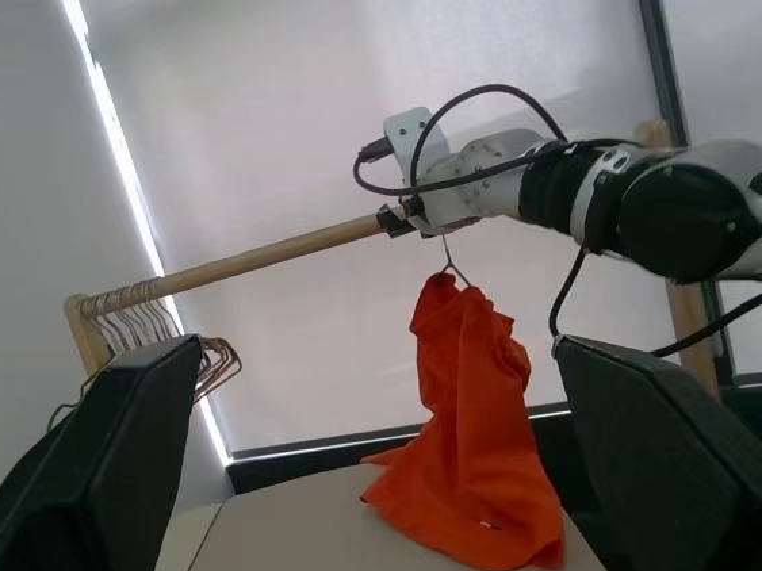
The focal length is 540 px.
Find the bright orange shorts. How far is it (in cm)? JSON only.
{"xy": [473, 433], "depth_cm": 52.4}
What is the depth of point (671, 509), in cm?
7.2
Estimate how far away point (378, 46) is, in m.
1.230
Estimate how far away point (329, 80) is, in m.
1.279
